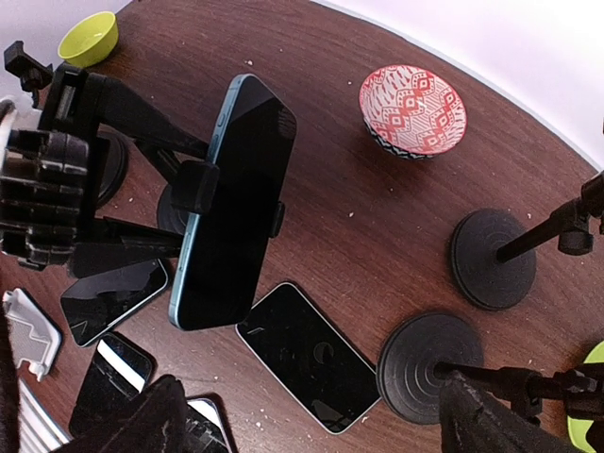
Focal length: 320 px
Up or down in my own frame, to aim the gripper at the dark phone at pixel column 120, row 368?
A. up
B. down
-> B
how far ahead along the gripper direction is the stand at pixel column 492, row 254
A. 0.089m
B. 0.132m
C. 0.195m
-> C
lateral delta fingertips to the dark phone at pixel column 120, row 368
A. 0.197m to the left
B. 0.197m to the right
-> A
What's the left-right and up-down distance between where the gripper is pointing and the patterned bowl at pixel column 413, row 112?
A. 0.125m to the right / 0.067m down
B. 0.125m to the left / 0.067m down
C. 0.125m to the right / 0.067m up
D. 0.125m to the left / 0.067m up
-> C
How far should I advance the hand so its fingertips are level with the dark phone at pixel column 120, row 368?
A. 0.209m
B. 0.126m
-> B
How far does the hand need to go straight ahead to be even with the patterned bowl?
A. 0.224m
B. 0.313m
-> B
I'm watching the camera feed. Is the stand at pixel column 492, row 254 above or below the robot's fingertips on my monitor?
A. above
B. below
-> A
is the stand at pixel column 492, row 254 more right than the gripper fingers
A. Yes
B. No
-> A
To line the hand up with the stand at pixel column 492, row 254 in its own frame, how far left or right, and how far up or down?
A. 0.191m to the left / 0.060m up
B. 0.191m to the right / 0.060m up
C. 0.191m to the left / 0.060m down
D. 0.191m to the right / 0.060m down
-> D
